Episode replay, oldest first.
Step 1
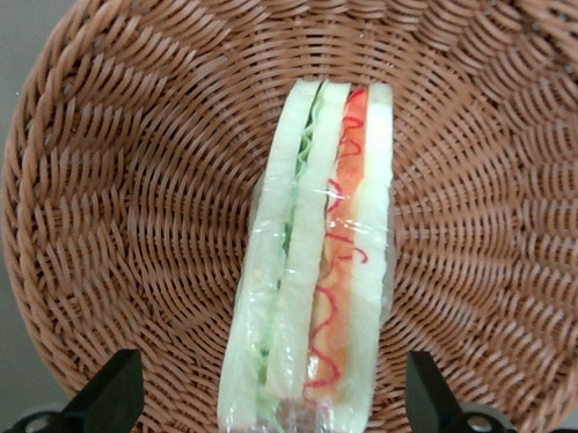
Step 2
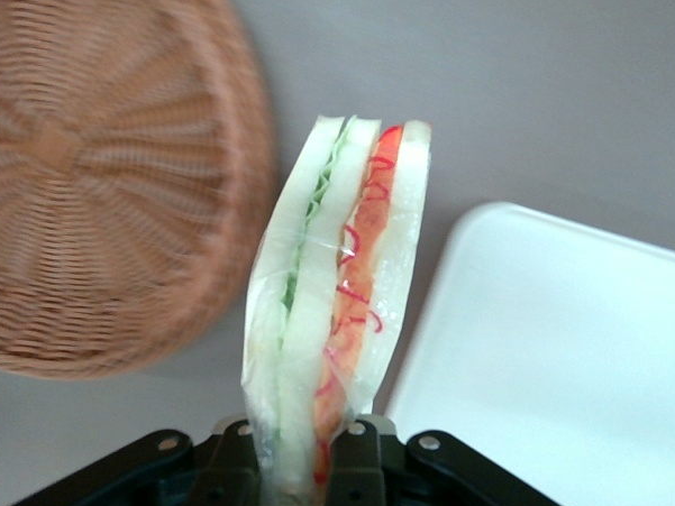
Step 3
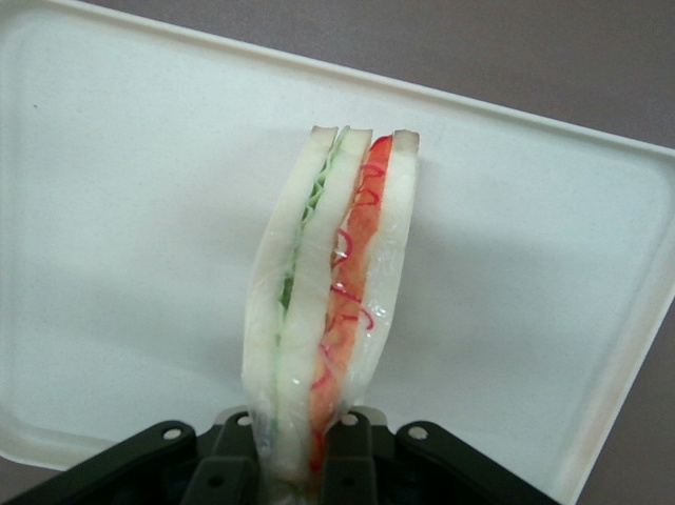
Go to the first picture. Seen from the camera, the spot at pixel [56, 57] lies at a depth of 18.9 cm.
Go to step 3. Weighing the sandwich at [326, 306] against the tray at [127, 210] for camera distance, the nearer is the sandwich.
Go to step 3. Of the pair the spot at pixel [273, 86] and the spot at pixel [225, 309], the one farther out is the spot at pixel [225, 309].
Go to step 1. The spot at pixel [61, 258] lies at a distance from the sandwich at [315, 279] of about 13.9 cm.
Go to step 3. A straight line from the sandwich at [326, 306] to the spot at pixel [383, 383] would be 14.1 cm long.
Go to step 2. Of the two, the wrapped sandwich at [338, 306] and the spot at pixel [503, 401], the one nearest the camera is the wrapped sandwich at [338, 306].
